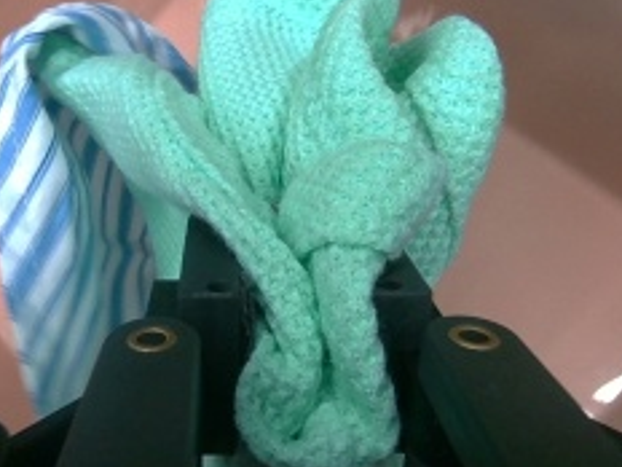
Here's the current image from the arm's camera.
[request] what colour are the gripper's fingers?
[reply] the gripper's fingers are black.
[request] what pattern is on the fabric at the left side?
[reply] blue and white stripes
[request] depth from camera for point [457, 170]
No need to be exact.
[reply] 105 mm
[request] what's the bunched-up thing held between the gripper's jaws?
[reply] a mint-green cloth
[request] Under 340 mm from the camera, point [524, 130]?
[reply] yes
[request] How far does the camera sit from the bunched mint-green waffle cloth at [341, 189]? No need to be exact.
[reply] 90 mm
